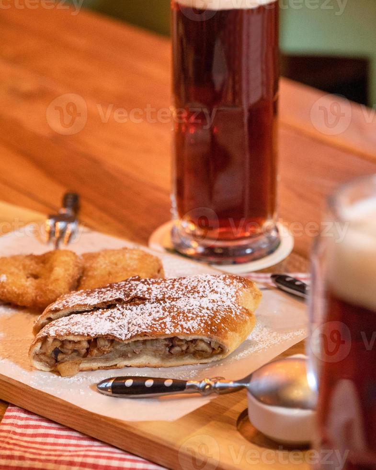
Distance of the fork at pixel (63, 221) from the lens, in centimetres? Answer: 98.4 centimetres
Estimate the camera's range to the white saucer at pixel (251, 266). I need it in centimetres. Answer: 92.6 centimetres
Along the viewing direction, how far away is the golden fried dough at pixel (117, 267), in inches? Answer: 34.6 inches
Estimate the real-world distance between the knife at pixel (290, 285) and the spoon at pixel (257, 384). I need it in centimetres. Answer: 17.0 centimetres
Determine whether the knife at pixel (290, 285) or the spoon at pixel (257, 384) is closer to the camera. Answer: the spoon
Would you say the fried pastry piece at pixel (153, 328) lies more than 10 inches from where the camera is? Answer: yes
